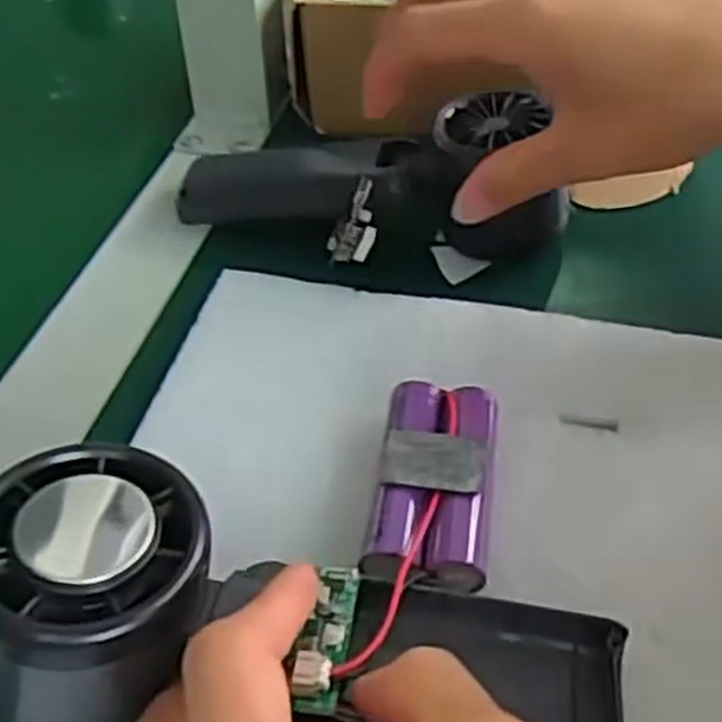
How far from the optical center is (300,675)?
0.218 m

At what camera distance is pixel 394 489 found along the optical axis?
10.49 inches

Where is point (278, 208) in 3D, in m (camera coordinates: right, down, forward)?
(-0.035, -0.065, 0.382)

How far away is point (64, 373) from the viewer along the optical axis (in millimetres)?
327

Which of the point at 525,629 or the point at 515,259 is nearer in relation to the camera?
the point at 525,629

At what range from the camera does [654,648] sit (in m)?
0.251

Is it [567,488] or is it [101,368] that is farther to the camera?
[101,368]

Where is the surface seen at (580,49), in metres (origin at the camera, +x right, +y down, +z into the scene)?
(0.066, -0.094, 0.260)

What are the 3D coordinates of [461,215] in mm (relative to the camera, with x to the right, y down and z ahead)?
(36, -52, 316)

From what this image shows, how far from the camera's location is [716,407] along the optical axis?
31.3 centimetres

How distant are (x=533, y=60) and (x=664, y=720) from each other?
0.191 metres

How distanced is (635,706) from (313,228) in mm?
222

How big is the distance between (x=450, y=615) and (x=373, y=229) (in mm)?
165

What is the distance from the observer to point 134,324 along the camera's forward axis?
0.348m

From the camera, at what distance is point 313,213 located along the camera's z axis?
0.380m

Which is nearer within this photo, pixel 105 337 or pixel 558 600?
pixel 558 600

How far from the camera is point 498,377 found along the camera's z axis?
0.315m

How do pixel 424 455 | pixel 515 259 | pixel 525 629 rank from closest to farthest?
pixel 525 629
pixel 424 455
pixel 515 259

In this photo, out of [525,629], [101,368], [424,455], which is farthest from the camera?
[101,368]

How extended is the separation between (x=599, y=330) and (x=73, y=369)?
191mm

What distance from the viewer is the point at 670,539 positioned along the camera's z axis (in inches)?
10.82

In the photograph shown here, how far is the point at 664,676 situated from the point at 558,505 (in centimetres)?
5.8

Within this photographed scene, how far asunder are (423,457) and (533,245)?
0.454 feet
